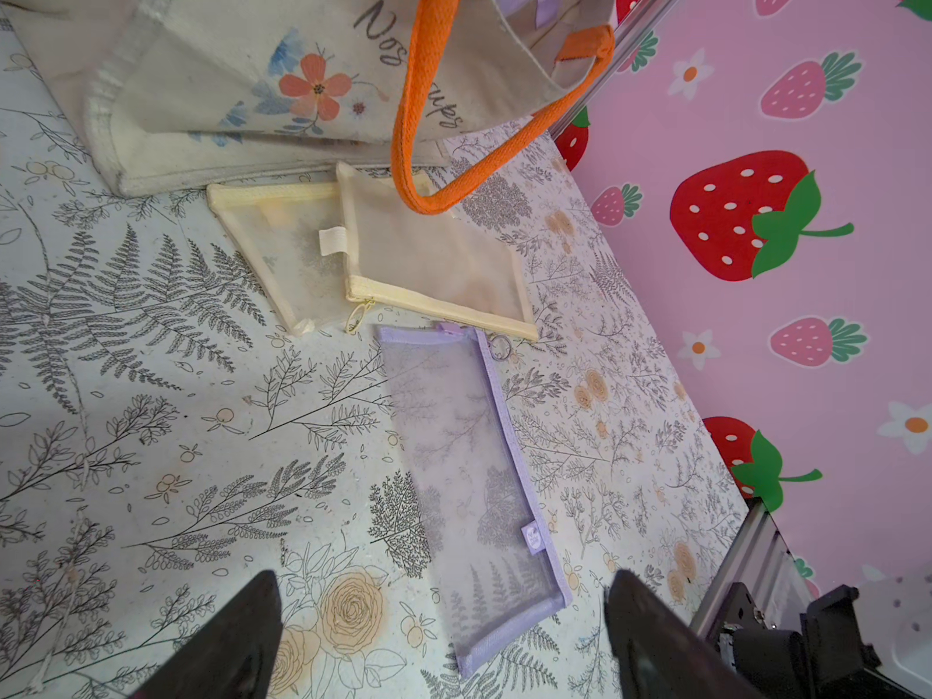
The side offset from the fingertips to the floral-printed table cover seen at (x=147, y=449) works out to 0.155 metres to the left.
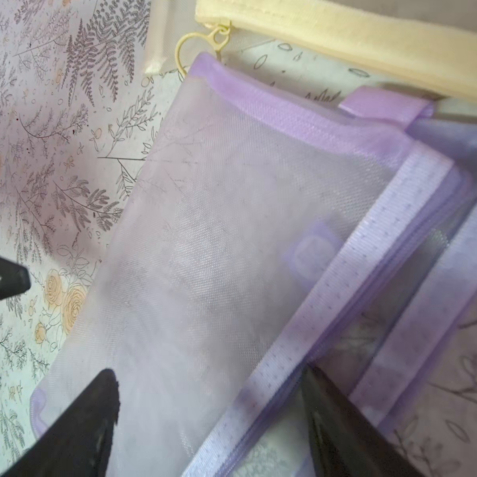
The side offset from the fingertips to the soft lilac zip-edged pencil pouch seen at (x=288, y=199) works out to 0.032 metres to the right.
